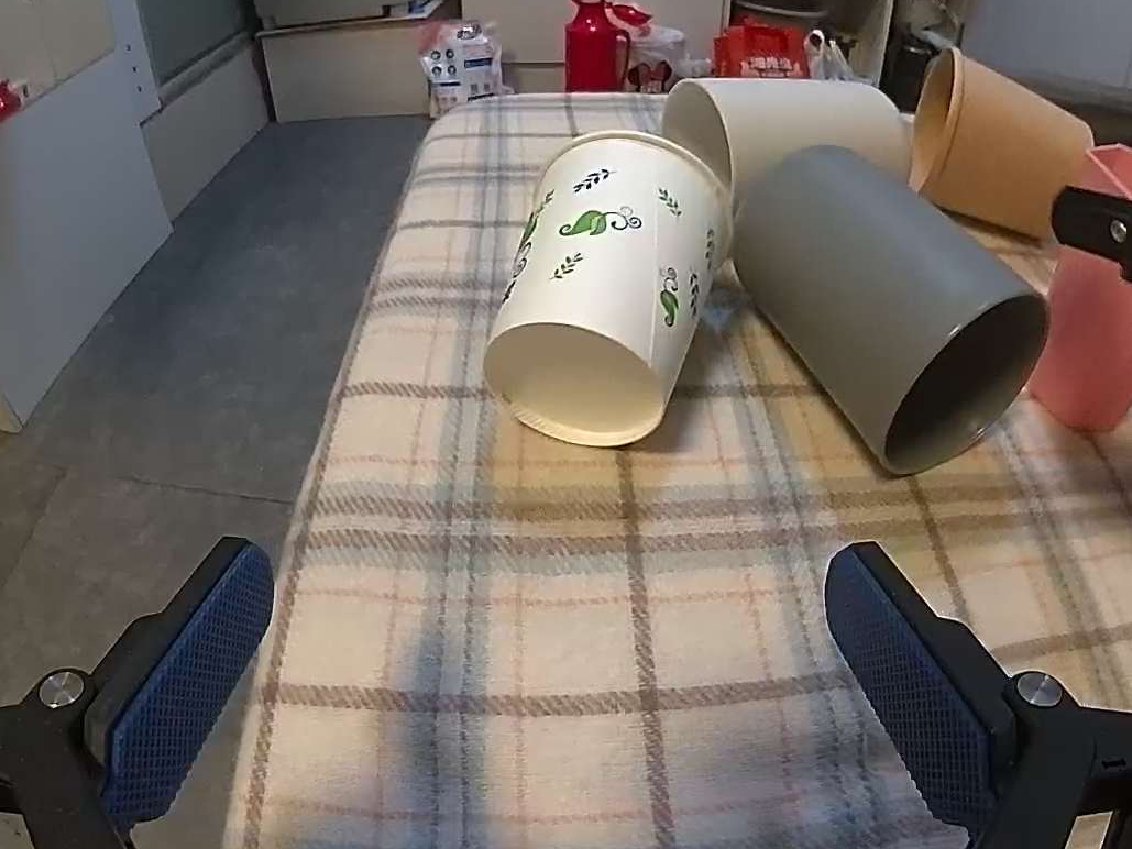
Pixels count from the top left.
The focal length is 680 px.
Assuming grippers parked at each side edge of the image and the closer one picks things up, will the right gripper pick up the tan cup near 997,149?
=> yes
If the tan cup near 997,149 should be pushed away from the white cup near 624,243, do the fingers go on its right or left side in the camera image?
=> left
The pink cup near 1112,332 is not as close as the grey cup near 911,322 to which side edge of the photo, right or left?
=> left
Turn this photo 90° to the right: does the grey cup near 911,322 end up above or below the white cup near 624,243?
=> below
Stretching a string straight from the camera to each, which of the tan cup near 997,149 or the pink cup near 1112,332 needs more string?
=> the tan cup
